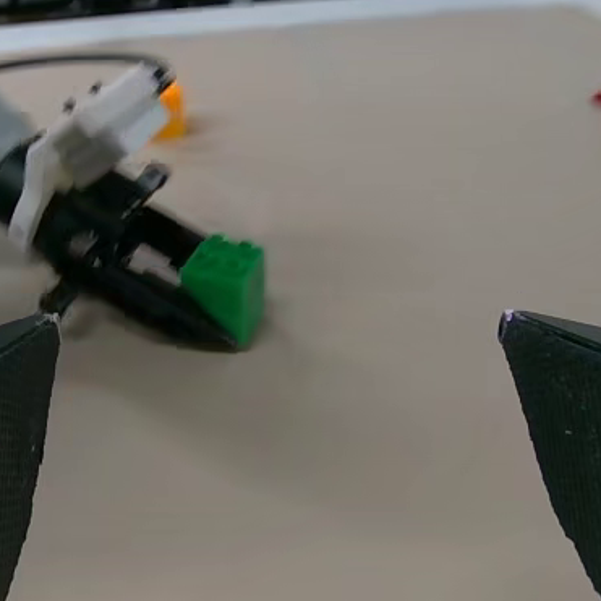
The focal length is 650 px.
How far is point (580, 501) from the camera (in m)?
0.081
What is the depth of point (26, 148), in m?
0.314
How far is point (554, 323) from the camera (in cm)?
8.9
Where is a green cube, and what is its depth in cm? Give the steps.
Pixel: (225, 289)
Edges: (200, 243), (263, 311)
Apparent size = √((263 − 200)² + (311 − 243)²) = 93 px
Actual size ≈ 4.6 cm
Depth = focal length × actual size ÷ apparent size = 650 × 4.6 ÷ 93 = 32.2 cm
